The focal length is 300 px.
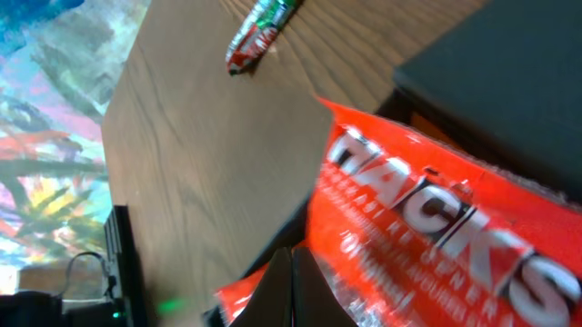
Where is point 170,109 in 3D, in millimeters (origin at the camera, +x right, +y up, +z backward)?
(-190, 85, -475)

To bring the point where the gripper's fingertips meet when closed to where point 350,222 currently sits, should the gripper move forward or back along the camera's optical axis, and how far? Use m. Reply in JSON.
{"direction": "forward", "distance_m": 0.022}

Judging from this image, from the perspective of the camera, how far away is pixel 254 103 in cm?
32.2

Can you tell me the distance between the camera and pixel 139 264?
0.46 m

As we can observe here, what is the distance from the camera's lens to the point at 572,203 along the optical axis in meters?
0.08

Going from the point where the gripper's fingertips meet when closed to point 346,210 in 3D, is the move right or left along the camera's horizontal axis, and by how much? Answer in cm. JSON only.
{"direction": "right", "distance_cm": 2.3}

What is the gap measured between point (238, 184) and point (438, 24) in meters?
0.23

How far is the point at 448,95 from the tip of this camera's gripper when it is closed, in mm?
85

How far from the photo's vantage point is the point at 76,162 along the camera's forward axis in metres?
1.10

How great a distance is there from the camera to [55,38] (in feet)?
2.68

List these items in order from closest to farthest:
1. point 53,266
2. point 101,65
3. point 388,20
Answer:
1. point 388,20
2. point 101,65
3. point 53,266

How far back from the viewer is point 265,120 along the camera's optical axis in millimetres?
304

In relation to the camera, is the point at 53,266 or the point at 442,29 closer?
the point at 442,29

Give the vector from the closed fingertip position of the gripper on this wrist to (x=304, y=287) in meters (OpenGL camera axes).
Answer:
(0.004, 0.006, 0.027)

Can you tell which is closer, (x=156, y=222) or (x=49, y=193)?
(x=156, y=222)

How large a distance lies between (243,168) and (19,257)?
1526 mm

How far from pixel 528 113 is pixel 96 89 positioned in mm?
1142

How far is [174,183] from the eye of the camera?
0.42m

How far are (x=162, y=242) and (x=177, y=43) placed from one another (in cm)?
33.1

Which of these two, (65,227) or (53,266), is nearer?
(65,227)

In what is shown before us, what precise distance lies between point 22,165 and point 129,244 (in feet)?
2.83

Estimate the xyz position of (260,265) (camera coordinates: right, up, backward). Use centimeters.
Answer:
(-1.6, -5.8, -16.5)

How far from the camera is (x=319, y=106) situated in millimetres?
256

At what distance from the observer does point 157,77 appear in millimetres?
542

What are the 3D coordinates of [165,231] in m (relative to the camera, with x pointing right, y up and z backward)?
(-0.176, -0.099, -0.419)

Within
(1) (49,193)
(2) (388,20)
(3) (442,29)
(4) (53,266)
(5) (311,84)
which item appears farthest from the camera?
(4) (53,266)

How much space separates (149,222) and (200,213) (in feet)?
0.50
